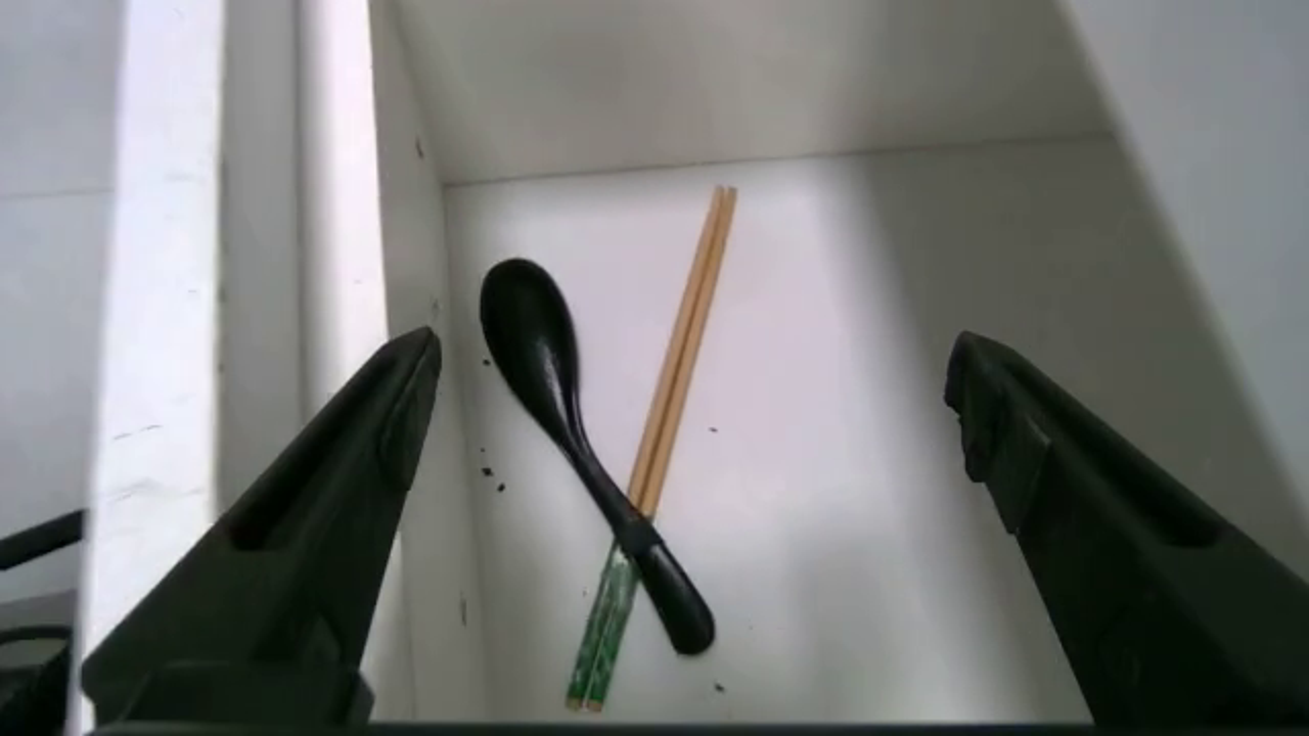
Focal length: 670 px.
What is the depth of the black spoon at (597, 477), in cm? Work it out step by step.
Actual size ≈ 17.2 cm
Edge pixels: (498, 264), (680, 653)
Apparent size = sqrt((680 - 498)^2 + (653 - 264)^2) = 429 px
Distance from the camera = focal length * actual size / apparent size = 670 * 17.2 / 429 = 26.9 cm
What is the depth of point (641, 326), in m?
0.298
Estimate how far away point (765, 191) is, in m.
0.324
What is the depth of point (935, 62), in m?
0.276
